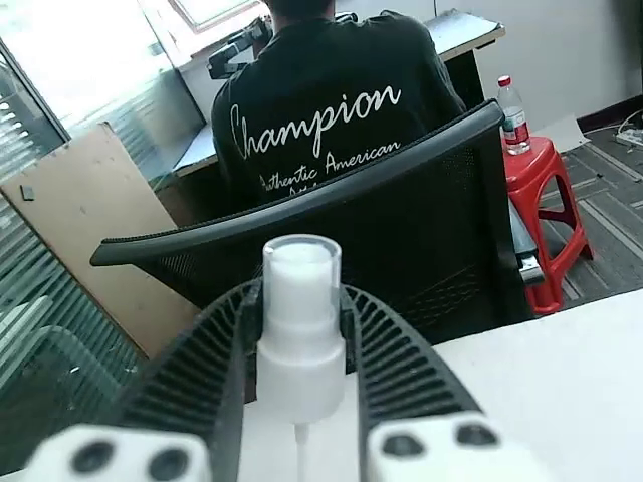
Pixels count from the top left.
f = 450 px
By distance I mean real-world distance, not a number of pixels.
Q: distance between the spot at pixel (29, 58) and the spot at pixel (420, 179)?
116.3 centimetres

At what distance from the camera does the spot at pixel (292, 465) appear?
45.5 centimetres

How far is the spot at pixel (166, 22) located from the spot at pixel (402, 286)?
198.7 centimetres

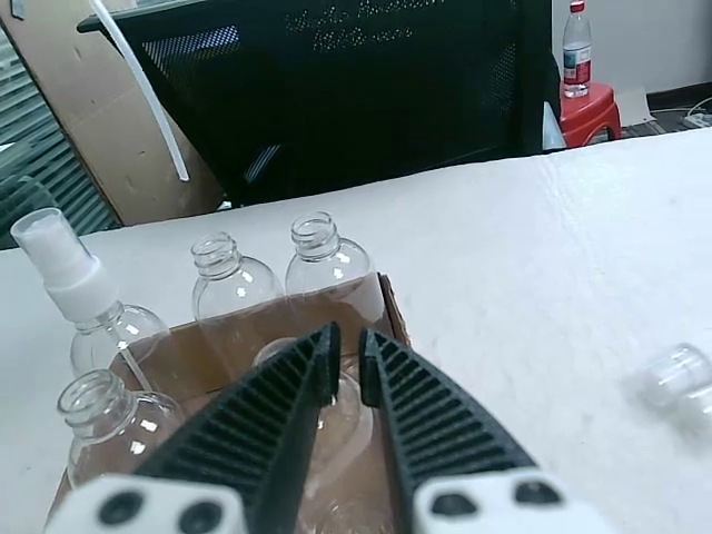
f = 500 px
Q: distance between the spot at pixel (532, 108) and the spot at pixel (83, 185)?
118.8 centimetres

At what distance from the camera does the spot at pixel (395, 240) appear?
41.8 centimetres

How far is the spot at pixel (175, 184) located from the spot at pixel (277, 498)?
183.3 centimetres

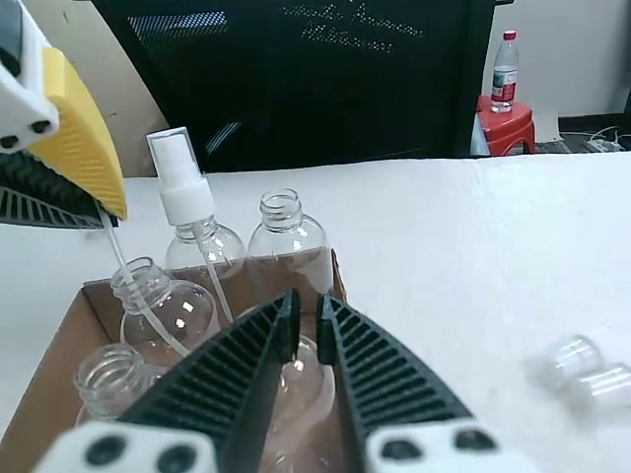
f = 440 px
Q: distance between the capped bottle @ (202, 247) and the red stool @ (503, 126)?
150.4 centimetres

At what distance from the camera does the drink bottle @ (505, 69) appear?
151.5 centimetres

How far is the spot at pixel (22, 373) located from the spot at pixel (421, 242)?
31.1 centimetres

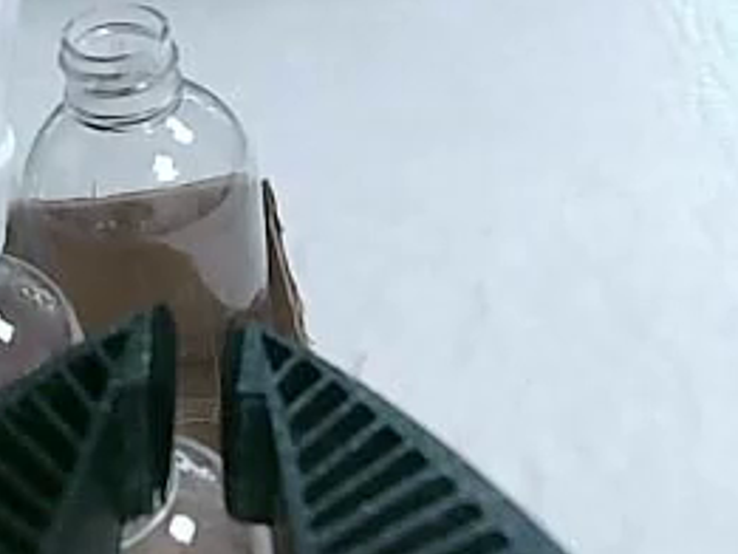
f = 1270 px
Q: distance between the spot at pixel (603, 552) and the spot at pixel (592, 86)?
17.7 centimetres

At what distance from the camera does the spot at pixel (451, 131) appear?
39.4 centimetres

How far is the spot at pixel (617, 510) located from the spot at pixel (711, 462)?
2.6 centimetres

